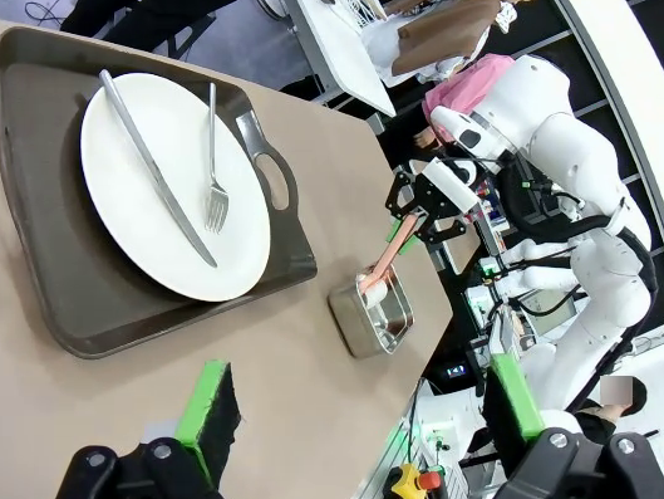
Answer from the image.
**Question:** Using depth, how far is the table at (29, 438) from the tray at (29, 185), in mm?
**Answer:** 188 millimeters

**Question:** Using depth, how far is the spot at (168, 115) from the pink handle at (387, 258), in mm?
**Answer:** 371 millimeters

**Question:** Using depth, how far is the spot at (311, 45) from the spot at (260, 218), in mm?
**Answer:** 917 millimeters

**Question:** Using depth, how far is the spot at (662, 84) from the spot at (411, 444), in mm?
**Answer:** 3855 millimeters

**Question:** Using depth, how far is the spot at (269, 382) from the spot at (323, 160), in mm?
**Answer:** 490 millimeters

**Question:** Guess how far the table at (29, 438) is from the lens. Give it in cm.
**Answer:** 23.4 centimeters

